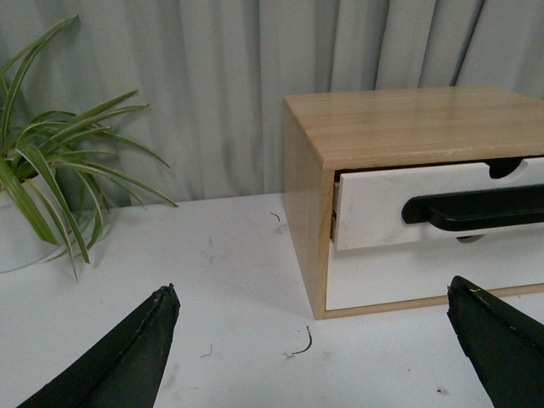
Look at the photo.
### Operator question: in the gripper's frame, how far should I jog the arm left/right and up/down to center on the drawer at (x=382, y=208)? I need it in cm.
right by 9.3 / down by 8.5

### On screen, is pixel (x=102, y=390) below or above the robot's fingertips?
below

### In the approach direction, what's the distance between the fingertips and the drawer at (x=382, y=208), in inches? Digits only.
7.5

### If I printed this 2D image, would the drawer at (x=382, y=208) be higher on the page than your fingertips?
yes

